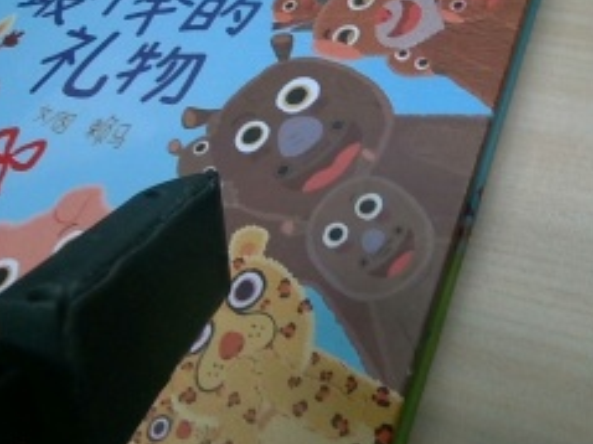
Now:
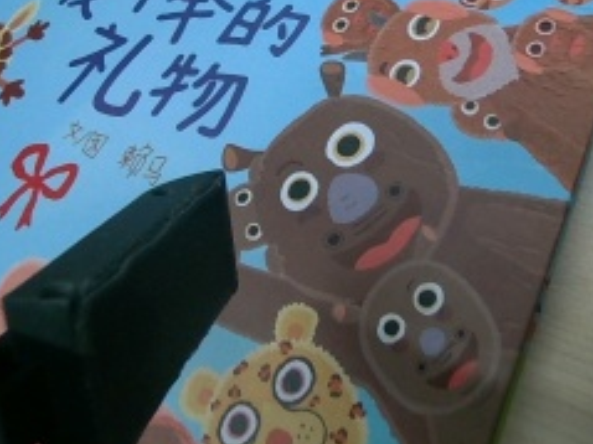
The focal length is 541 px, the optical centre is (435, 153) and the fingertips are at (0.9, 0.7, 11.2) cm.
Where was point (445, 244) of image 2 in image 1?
[383, 161]
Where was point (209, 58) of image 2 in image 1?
[171, 43]
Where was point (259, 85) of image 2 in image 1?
[216, 59]
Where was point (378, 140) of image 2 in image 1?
[322, 88]
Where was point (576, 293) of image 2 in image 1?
[506, 199]
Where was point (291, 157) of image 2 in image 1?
[244, 111]
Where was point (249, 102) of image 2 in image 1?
[207, 73]
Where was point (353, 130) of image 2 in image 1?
[300, 83]
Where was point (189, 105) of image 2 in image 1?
[152, 81]
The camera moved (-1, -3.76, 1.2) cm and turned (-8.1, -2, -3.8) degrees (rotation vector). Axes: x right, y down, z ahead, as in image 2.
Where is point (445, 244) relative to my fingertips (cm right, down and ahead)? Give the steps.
Same point in image 1: (383, 161)
Lens distortion: small
Corrected for the turn = (383, 161) rotated by (8.1, 2, 3.8) degrees = (404, 81)
Disparity in y = 81 - 244 = -163 px
Pixels from centre = 81 - 153 = -72 px
Depth = (focal length · move down - pixels from centre · move ahead) / disparity = (541 · (-3.76) - (-72) · 1.2) / (-163) = (-2034.16 - (-86.4)) / (-163) = -1947.76 / (-163) = 11.9 cm
Right of the camera = (x - centre x) · depth / focal length = (445 - 435) · 11.9 / 541 = 0.2 cm
Down from the camera = (y - centre y) · depth / focal length = (244 - 153) · 11.9 / 541 = 2.0 cm
From the fingertips = (right, down, depth) - fingertips = (0.2, 2.0, 11.9) - (0.9, 0.7, 11.2) = (-0.7, 1.3, 0.7) cm
Between the fingers? maybe
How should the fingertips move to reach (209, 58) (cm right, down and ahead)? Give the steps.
Same point in image 1: (171, 43)
Lens distortion: small
Corrected for the turn = (171, 43) rotated by (8.1, 2, 3.8) degrees = (194, -54)
Disparity in y = -54 - 58 = -112 px
Pixels from centre = -54 - 153 = -207 px
Depth = (focal length · move down - pixels from centre · move ahead) / disparity = (541 · (-3.76) - (-207) · 1.2) / (-112) = (-2034.16 - (-248.4)) / (-112) = -1785.76 / (-112) = 15.9 cm
Right of the camera = (x - centre x) · depth / focal length = (209 - 435) · 15.9 / 541 = -6.6 cm
Down from the camera = (y - centre y) · depth / focal length = (58 - 153) · 15.9 / 541 = -2.8 cm
From the fingertips = (right, down, depth) - fingertips = (-6.6, -2.8, 15.9) - (0.9, 0.7, 11.2) = (-7.5, -3.5, 4.7) cm
Between the fingers? no
